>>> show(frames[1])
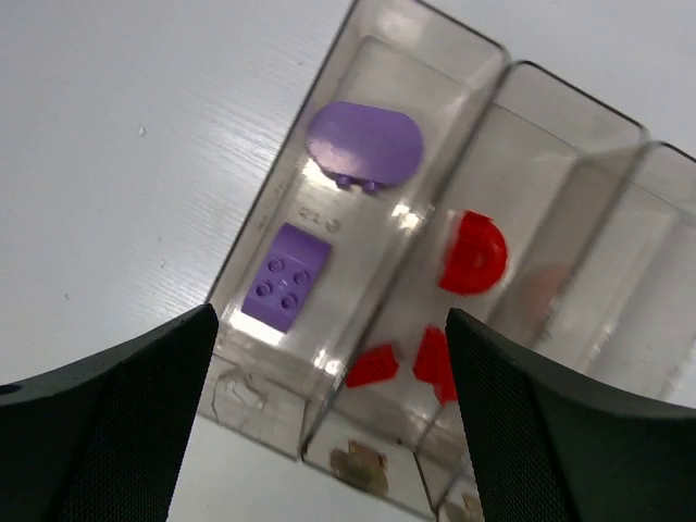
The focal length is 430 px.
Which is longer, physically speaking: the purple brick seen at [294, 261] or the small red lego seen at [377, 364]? the purple brick
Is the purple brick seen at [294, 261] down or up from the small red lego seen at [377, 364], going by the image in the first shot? up
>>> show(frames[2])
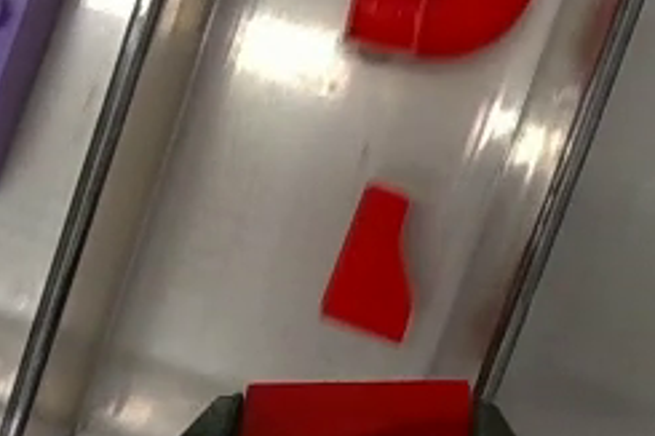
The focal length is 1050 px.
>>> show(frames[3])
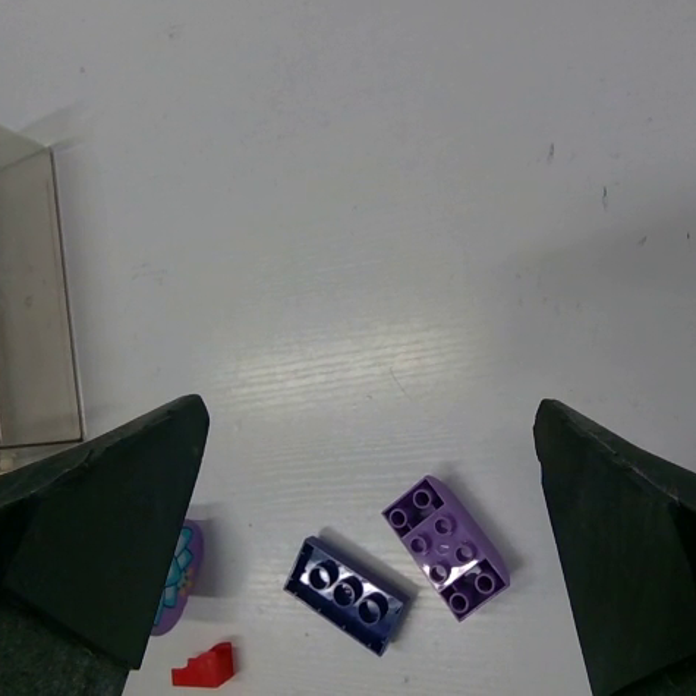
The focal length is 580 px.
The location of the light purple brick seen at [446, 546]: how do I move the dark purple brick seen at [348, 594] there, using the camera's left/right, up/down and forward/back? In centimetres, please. right: 5.0 cm, up: 3.5 cm and back: 2.7 cm
